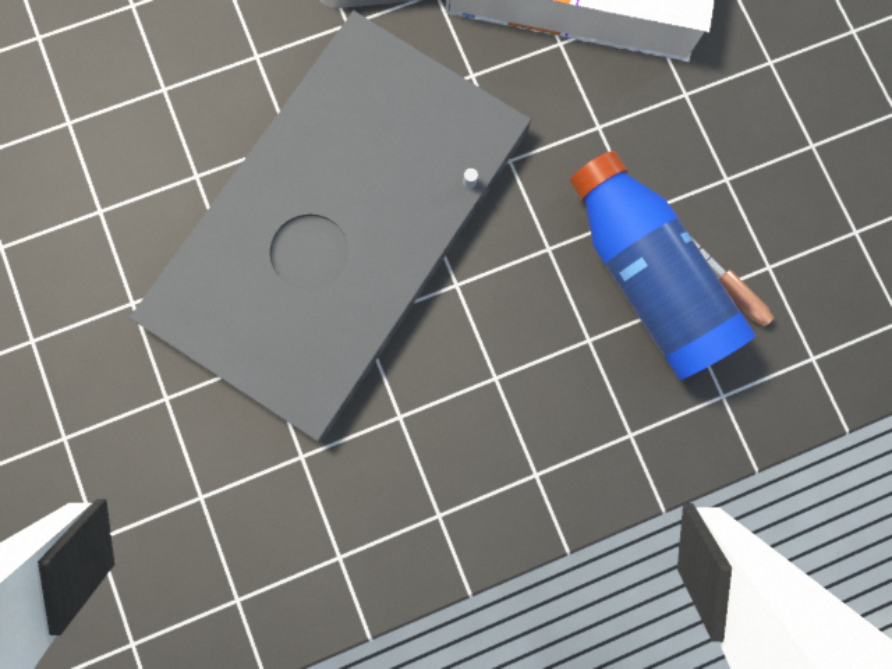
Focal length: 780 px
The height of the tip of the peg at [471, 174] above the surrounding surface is 0.011 metres.
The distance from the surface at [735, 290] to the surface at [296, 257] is 0.249 metres.
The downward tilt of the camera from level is 80°.
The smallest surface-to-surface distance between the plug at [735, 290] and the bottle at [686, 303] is 0.009 metres.
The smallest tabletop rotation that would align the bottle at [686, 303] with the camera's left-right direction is 59°.
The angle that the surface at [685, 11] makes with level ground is 0°.
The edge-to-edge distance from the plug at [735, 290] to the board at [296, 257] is 0.112 metres.
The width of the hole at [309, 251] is 0.043 metres.
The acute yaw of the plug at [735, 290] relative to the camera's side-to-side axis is 47°.
